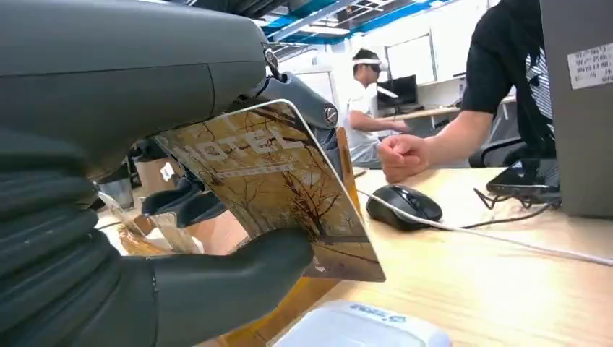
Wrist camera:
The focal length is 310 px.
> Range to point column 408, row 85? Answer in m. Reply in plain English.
The depth of point column 408, row 85 is 2.55 m.
